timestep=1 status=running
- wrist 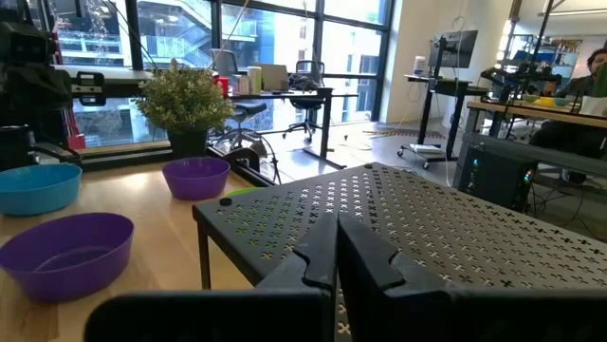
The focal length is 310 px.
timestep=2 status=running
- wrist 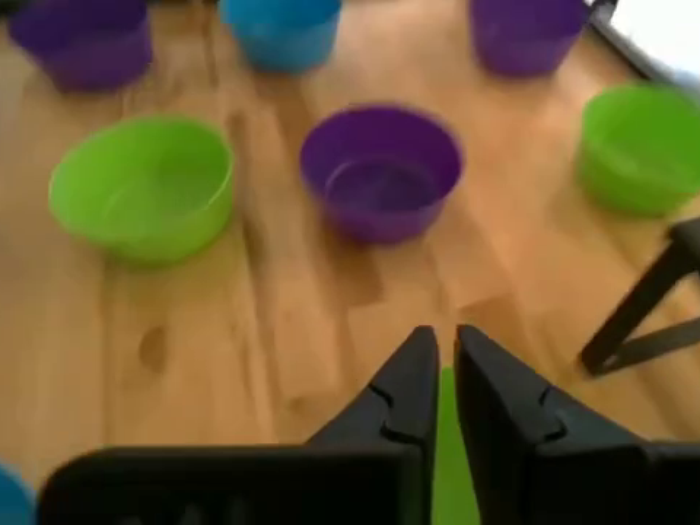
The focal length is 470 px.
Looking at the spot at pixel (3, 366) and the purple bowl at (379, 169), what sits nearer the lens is the spot at pixel (3, 366).
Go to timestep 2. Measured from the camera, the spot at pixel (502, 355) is 0.3ft away.
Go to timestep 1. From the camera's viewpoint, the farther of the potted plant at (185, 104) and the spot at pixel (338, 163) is the spot at pixel (338, 163).
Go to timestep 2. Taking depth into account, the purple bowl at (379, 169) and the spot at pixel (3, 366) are 0.9ft apart.
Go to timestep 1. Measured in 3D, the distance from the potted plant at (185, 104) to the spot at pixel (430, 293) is 2.1ft.
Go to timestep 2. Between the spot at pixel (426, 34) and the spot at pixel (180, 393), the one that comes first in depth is the spot at pixel (180, 393).
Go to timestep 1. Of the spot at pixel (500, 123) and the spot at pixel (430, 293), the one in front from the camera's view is the spot at pixel (430, 293).
